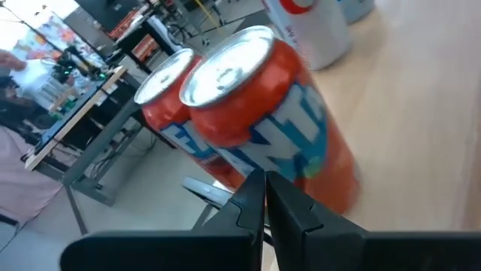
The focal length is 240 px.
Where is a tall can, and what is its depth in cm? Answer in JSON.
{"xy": [263, 119], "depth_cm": 10.8}
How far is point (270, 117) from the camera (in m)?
0.109
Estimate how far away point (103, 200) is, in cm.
253.0
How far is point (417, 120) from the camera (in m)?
0.173
